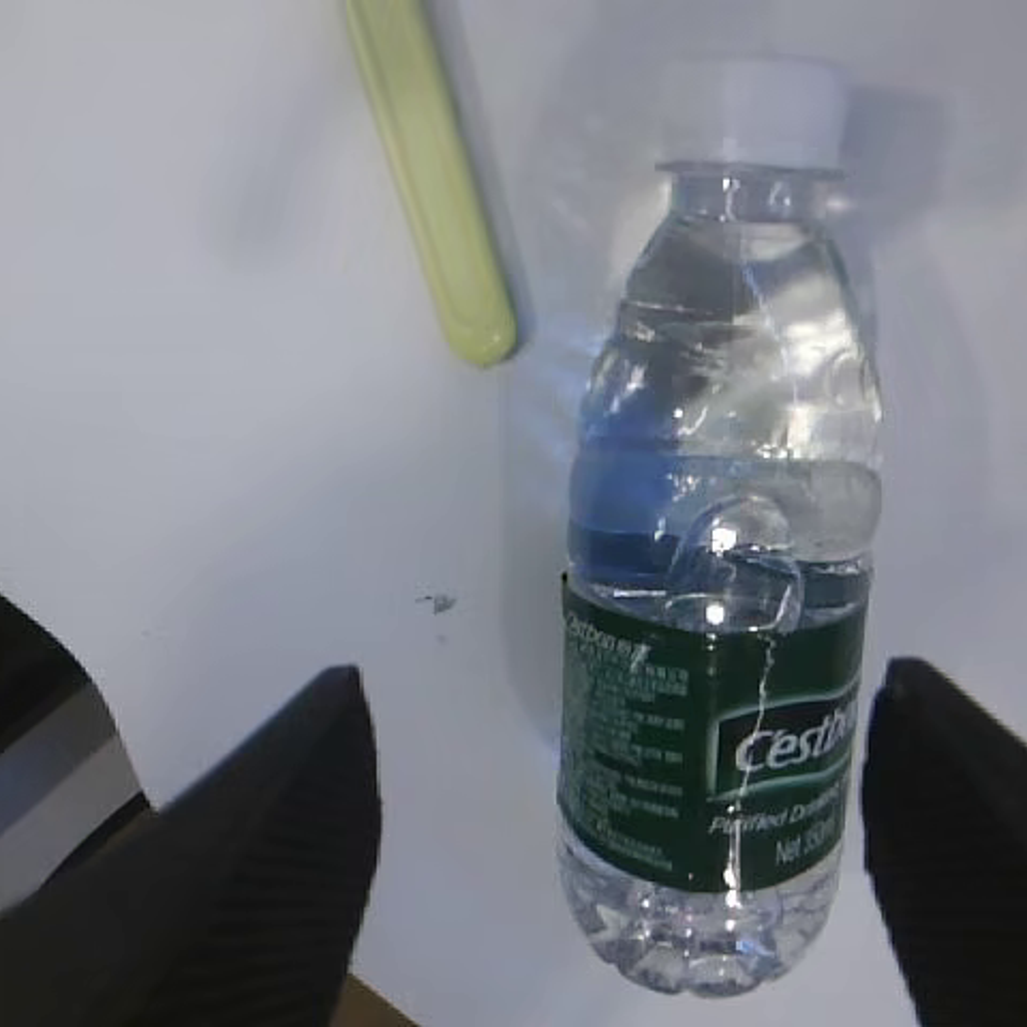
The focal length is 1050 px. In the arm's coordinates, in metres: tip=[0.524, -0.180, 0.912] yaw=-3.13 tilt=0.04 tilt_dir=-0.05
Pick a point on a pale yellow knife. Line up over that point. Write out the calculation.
Pale yellow knife: at (452, 234)
Where the gripper would land: (621, 448)
Offset right in the image: about -0.035 m
Offset up in the image: about 0.029 m
Image right, in the arm's axes = (cos(yaw), sin(yaw)) = (cos(-3.13), sin(-3.13)) = (-1.000, -0.012)
Image up, in the arm's axes = (-sin(yaw), cos(yaw)) = (0.012, -1.000)
Move = offset right * image right + offset up * image up = -0.035 * (-1.000, -0.012) + 0.029 * (0.012, -1.000) = (0.035, -0.029) m
Goal = tip + move = (0.524, -0.180) + (0.035, -0.029) = (0.559, -0.209) m
Length of the move = sqrt(0.035^2 + (-0.029)^2) = 0.045 m
Lined up already (within 0.02 m)? 0.045 >= 0.02, so no
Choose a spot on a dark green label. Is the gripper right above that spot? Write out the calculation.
Dark green label: at (709, 743)
Where the gripper would land: (621, 448)
Offset right in the image: about 0.015 m
Offset up in the image: about -0.050 m
Image right, in the arm's axes = (cos(yaw), sin(yaw)) = (cos(-3.13), sin(-3.13)) = (-1.000, -0.012)
Image up, in the arm's axes = (-sin(yaw), cos(yaw)) = (0.012, -1.000)
Move = offset right * image right + offset up * image up = 0.015 * (-1.000, -0.012) + (-0.050) * (0.012, -1.000) = (-0.016, 0.050) m
Goal = tip + move = (0.524, -0.180) + (-0.016, 0.050) = (0.508, -0.130) m
Length of the move = sqrt((-0.016)^2 + 0.050^2) = 0.052 m
Lined up (within 0.02 m)? 0.052 >= 0.02, so no
